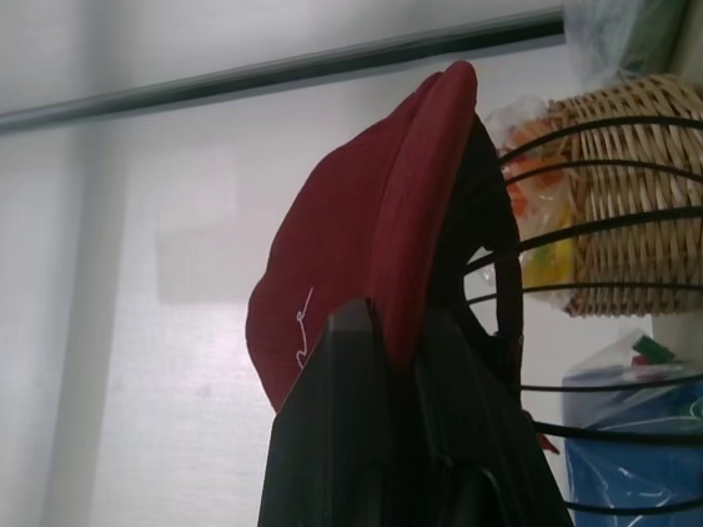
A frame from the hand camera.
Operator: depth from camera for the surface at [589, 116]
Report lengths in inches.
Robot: 16 in
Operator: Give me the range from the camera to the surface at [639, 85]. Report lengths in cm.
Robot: 42 cm
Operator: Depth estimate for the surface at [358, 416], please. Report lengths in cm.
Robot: 7 cm
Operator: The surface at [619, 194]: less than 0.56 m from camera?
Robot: Yes
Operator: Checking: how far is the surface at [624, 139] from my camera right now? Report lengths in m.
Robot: 0.40 m
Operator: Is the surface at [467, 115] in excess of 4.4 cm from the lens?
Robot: Yes
